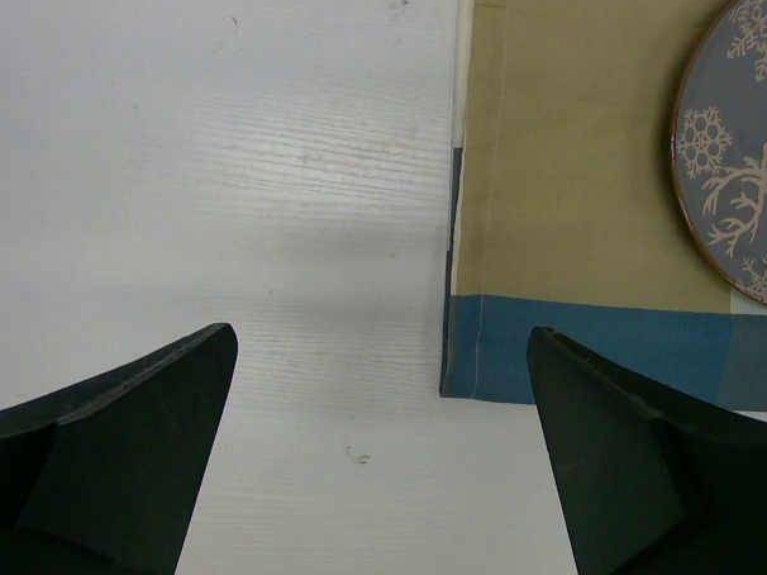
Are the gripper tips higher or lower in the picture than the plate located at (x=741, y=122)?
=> lower
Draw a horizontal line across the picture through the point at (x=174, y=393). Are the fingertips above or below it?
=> above
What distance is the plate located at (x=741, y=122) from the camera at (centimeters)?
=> 29.3 cm
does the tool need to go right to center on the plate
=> yes
